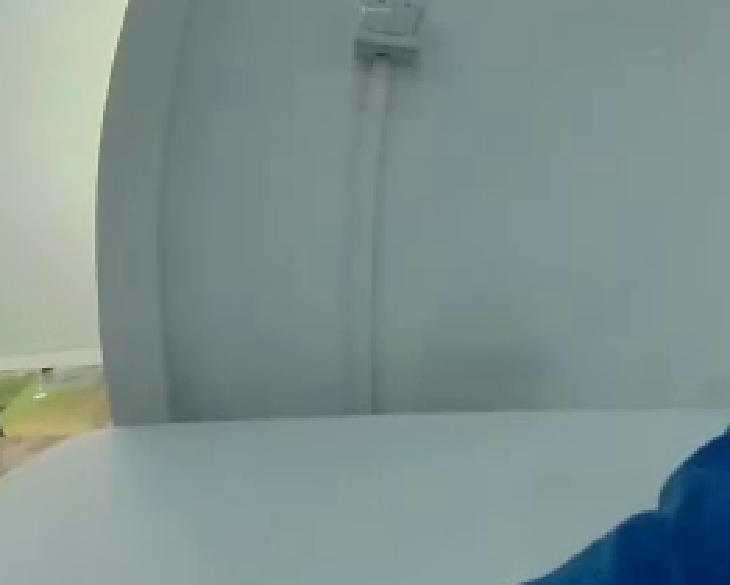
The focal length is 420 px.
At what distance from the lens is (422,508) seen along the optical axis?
26.9 cm

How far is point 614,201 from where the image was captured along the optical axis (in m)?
0.602

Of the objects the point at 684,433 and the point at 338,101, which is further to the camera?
the point at 338,101

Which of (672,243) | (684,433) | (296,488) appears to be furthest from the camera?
(672,243)

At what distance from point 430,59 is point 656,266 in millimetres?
471

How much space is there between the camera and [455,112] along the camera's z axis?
0.606m

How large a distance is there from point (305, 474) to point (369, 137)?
0.446m

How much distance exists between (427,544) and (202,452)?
0.257 m

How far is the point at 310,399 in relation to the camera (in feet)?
2.025

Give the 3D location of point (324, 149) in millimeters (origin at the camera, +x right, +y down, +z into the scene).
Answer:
(-58, -189, 609)

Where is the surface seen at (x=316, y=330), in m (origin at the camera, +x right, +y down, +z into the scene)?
(-0.067, 0.050, 0.615)

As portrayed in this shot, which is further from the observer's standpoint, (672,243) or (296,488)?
(672,243)

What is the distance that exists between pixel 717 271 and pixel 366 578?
2.536 feet

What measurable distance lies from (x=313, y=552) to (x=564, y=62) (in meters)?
0.705

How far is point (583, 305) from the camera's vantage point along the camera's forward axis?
1.988 feet

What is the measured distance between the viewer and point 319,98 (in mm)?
607

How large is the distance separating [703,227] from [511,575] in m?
0.714

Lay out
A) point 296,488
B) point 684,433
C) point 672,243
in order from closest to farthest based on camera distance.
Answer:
point 296,488
point 684,433
point 672,243

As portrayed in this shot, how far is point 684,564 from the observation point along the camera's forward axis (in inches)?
2.78

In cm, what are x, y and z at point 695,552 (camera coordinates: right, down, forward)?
(7.9, 6.3, 6.8)

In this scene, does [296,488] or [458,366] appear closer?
[296,488]

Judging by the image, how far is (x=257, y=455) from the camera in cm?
38.4

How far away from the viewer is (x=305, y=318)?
615 millimetres
